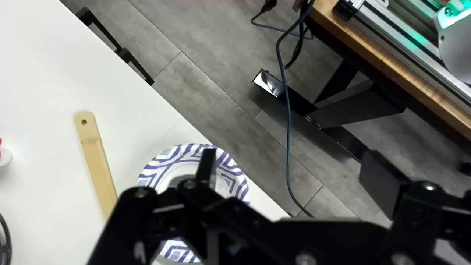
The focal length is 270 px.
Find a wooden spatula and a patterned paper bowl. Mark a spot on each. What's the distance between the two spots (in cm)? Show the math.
Wooden spatula: pixel (96, 162), depth ≈ 36.8 cm
Patterned paper bowl: pixel (235, 180), depth ≈ 36.0 cm
Gap across the image ≈ 19.1 cm
Depth gap = 36.8 - 36.0 = 0.8 cm
Straight-line distance = √(gap across the image² + depth gap²) = √(19.1² + 0.8²) = 19.1 cm
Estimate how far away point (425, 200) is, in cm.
10.1
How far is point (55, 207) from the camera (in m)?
0.36
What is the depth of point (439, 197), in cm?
10.8
